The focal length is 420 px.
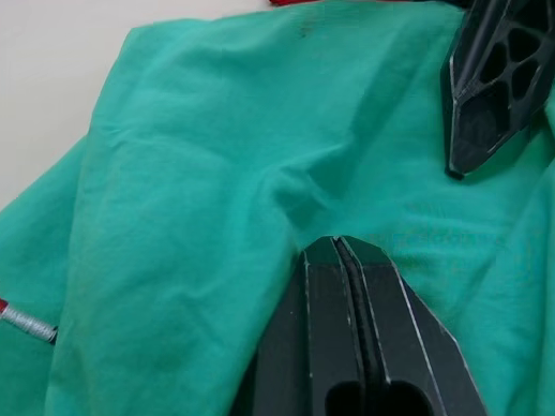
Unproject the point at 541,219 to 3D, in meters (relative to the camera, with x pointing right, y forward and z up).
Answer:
(0.061, 0.095, -0.003)

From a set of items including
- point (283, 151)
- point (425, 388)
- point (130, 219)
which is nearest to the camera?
point (425, 388)

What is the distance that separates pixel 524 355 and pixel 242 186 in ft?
0.213

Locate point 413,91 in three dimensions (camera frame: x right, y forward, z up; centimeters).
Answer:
(3.9, 12.1, 3.4)

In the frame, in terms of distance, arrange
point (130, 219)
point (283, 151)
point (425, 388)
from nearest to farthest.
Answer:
point (425, 388) < point (130, 219) < point (283, 151)

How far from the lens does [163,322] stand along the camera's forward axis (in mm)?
67

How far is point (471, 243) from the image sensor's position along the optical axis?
0.092m

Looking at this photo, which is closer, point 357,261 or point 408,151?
point 357,261

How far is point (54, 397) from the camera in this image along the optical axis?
71 mm

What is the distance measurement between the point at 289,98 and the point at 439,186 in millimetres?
47

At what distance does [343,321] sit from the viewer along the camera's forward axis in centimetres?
6.2

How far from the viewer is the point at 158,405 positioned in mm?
62

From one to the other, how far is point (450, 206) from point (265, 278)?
0.053 m

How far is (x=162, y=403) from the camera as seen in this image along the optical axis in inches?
2.46

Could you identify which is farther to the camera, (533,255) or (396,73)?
(396,73)

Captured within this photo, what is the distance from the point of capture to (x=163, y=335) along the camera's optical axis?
0.066m

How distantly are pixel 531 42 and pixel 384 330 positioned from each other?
0.103m

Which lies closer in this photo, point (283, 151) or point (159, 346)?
point (159, 346)

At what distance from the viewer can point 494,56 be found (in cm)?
11.6

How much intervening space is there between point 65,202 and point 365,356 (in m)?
0.077

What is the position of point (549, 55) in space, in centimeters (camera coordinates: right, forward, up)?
(7.7, 11.7, 4.3)

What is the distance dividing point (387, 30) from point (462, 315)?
89 mm

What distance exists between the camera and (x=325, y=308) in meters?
0.063
